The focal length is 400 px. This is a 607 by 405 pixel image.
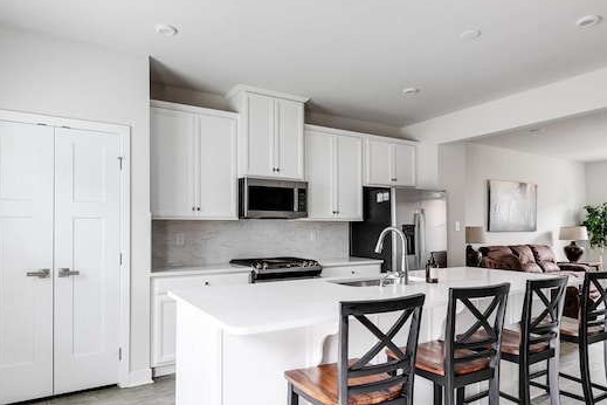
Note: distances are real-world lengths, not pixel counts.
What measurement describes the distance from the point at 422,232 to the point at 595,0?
2.63 meters

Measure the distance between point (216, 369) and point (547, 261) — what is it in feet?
23.1

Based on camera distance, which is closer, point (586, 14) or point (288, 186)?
point (586, 14)

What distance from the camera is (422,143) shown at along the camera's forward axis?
210 inches

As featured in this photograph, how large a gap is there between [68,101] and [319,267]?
2598mm

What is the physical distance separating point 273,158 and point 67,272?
209 cm

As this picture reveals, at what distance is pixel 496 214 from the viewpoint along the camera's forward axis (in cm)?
696

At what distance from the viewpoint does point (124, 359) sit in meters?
3.05

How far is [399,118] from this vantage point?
519 centimetres

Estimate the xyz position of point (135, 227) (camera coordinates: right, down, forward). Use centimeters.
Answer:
(-135, 20, 316)

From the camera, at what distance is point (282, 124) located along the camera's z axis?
13.6ft

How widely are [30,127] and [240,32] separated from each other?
164cm

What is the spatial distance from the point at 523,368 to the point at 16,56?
379 centimetres

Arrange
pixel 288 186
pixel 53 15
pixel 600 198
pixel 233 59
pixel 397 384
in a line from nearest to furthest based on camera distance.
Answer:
pixel 397 384
pixel 53 15
pixel 233 59
pixel 288 186
pixel 600 198

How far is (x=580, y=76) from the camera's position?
12.2 ft

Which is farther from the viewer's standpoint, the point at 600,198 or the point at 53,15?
the point at 600,198

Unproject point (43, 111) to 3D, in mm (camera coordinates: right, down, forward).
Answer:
(-1889, -657, 2880)

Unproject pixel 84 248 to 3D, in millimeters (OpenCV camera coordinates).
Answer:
(-1661, 352, 2971)

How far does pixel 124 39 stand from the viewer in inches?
117

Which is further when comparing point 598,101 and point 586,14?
point 598,101

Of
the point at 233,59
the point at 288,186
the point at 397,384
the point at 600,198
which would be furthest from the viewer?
the point at 600,198

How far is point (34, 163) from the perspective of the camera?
9.25ft

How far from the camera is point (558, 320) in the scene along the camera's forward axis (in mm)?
2248
